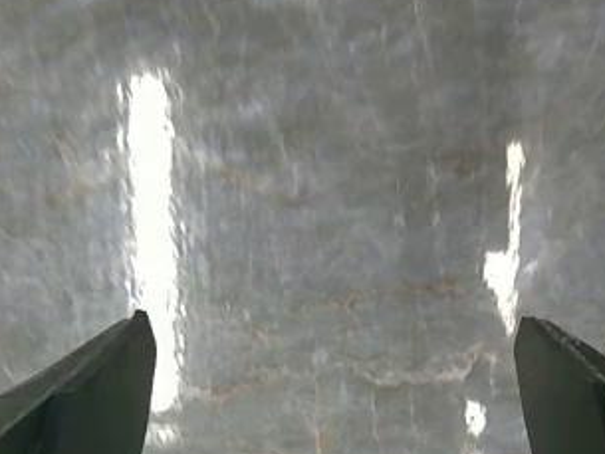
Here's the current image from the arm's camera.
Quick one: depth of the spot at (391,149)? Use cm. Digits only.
25.1

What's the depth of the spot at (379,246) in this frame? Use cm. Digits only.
25.9

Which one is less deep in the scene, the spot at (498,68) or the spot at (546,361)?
spot at (546,361)

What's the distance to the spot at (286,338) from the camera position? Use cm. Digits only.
27.0

